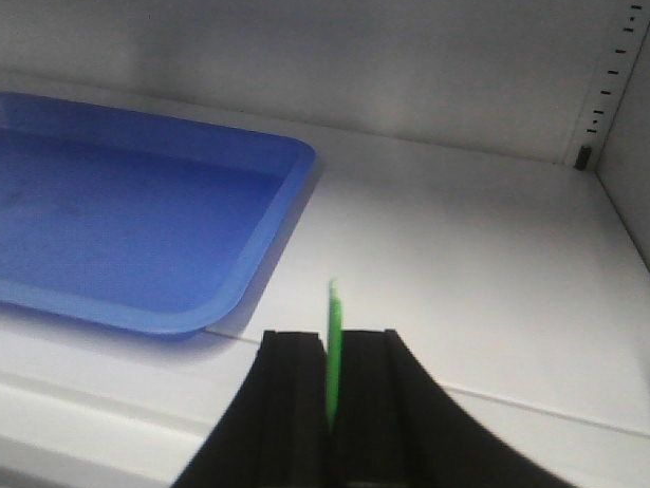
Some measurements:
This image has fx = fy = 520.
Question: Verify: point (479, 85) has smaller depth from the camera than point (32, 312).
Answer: no

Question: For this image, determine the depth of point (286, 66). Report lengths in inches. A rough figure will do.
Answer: about 23 inches

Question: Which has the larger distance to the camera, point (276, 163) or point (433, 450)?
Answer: point (276, 163)

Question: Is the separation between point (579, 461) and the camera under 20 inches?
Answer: yes

